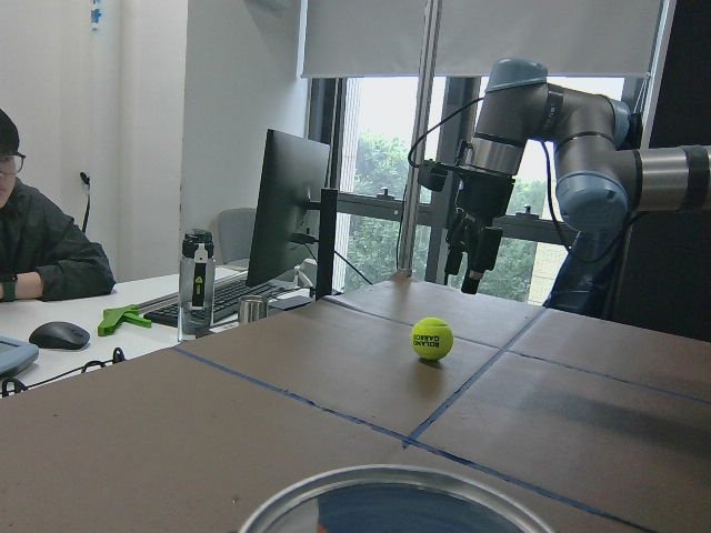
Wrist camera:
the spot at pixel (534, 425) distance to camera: 64.2 cm
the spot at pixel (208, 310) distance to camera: 103.9 cm
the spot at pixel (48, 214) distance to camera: 130.4 cm
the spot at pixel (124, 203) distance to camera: 245.6 cm
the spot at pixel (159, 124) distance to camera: 229.0 cm
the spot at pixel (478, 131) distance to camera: 72.5 cm
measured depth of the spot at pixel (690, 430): 67.2 cm
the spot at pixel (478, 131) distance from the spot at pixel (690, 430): 48.6 cm
